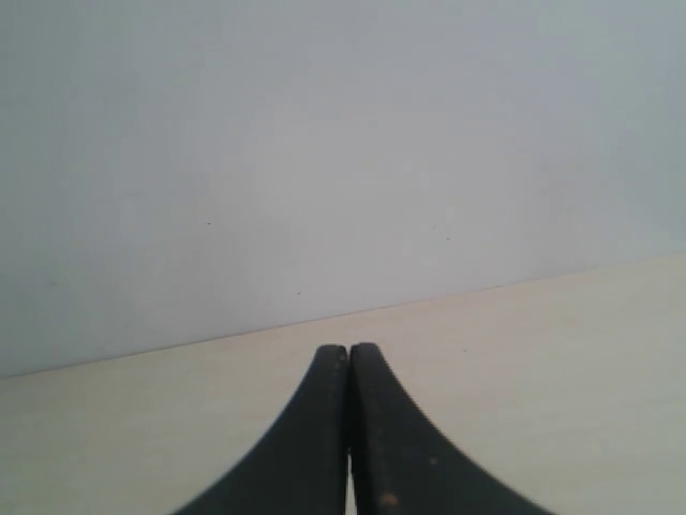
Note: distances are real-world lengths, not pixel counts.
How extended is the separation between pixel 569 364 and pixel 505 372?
5.8 centimetres

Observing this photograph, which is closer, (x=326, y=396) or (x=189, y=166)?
(x=326, y=396)

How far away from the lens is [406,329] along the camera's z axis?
619mm

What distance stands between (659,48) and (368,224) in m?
0.401

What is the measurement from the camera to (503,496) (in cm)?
6.3

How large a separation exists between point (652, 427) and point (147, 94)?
59.2 centimetres

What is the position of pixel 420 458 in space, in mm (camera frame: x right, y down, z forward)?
(11, 31, 73)

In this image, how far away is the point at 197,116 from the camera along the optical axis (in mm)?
627

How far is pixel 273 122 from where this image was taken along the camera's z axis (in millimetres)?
634

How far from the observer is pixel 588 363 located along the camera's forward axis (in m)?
0.485

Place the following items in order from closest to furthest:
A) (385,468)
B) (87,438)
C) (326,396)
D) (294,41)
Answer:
(385,468) < (326,396) < (87,438) < (294,41)

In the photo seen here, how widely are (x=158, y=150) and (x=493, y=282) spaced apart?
45.3 centimetres

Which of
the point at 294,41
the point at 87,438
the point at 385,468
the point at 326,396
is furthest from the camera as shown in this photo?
the point at 294,41

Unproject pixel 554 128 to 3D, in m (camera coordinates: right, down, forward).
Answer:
(0.259, -0.131, 0.647)

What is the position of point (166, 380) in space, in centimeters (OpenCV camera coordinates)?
(-20.1, 16.5, 61.0)

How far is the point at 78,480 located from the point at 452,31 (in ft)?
1.938

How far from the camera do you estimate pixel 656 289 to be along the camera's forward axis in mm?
603

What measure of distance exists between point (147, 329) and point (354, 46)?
43.8 centimetres

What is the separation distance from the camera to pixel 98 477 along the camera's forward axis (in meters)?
0.457

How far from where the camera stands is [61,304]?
26.56 inches

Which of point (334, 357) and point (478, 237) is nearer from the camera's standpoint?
point (334, 357)

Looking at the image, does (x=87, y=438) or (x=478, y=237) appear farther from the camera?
(x=478, y=237)

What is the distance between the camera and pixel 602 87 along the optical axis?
637mm
